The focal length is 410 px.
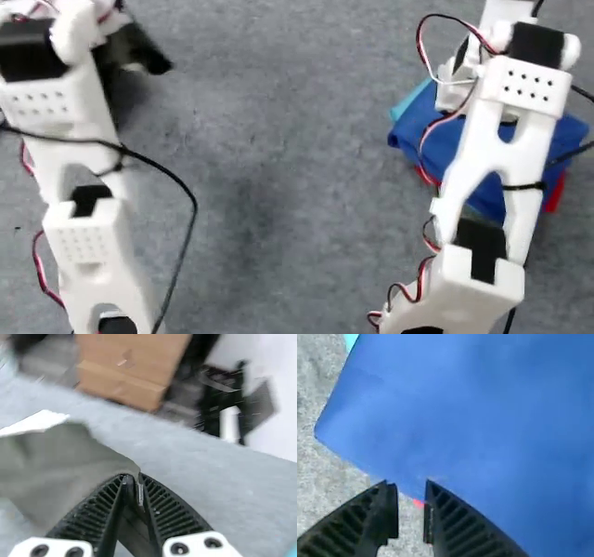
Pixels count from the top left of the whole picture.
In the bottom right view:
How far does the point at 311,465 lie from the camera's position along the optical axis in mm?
250

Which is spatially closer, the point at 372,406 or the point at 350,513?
the point at 350,513

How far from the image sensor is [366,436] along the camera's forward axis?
18.4 cm

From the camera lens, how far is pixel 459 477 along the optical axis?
19.0 centimetres

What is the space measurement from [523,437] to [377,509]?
0.298 feet

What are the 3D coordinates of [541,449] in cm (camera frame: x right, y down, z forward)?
(4.3, 0.2, 18.8)

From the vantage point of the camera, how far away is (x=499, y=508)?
194 millimetres

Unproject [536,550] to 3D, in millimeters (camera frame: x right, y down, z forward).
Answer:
(43, 50, 199)

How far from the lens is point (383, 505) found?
0.122 meters

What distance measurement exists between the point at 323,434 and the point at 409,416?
0.133 feet

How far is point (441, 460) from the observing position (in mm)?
188

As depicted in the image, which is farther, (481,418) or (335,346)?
(335,346)

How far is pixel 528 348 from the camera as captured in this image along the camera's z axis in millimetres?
180

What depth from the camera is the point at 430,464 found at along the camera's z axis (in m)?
0.188

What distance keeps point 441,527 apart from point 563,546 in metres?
0.106

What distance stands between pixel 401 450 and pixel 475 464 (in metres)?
0.035

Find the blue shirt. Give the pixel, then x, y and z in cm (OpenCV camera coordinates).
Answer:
(527, 382), at (3.6, -2.8, 18.3)

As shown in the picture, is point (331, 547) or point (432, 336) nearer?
point (331, 547)
